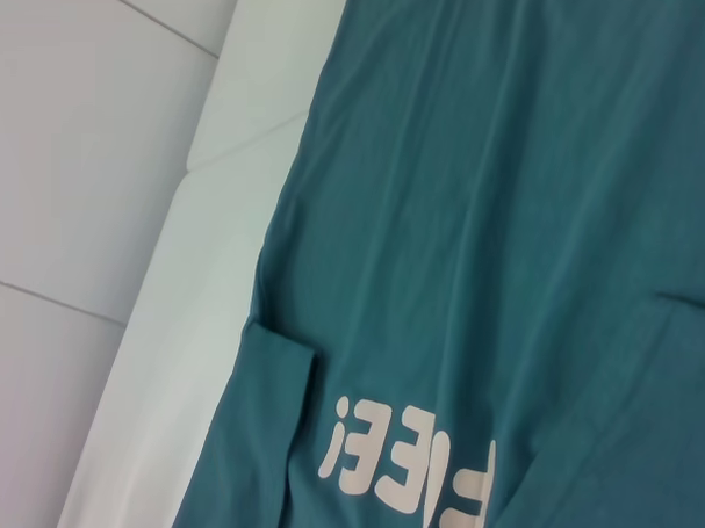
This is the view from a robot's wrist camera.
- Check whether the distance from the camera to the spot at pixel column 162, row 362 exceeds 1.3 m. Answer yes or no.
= no
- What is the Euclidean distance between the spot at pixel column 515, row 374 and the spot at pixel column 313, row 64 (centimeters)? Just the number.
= 46.7
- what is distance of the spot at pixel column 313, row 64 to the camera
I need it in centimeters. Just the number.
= 70.8
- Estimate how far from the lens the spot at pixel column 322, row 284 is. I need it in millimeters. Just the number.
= 527
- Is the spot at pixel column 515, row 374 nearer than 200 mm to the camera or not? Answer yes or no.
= no
